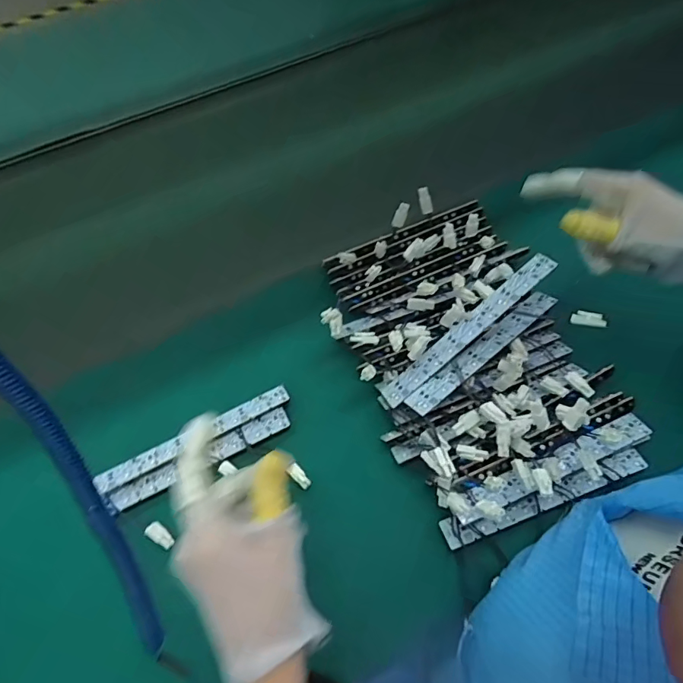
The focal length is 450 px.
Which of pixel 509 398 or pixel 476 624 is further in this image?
pixel 509 398

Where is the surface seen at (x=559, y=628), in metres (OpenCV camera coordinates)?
(0.113, 0.149, 0.232)

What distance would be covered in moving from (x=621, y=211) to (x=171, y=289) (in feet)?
1.443

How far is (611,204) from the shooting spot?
1.232ft

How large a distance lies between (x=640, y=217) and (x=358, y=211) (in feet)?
1.552

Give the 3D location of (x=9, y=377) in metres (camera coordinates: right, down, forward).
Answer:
(-0.122, 0.013, 0.165)

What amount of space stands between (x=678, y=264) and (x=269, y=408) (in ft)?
1.217

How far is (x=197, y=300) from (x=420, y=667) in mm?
423

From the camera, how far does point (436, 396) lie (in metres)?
0.397

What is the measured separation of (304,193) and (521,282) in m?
0.471

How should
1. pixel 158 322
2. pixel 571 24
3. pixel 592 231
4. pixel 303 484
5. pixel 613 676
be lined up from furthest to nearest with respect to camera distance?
pixel 571 24, pixel 158 322, pixel 303 484, pixel 592 231, pixel 613 676

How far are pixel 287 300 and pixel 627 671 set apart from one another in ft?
1.315

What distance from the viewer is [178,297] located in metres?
0.501

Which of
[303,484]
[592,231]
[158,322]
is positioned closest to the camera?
[592,231]

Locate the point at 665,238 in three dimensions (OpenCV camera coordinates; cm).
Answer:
(24.8, -7.9, 34.3)

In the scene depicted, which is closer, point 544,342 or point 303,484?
point 303,484

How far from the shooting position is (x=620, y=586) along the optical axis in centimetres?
20.0

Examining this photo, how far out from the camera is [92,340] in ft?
1.600

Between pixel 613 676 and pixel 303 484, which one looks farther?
pixel 303 484

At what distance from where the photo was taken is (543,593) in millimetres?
254

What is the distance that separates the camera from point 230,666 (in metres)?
0.253

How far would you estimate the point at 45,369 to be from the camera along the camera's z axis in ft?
1.544

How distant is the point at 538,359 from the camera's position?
1.454 feet
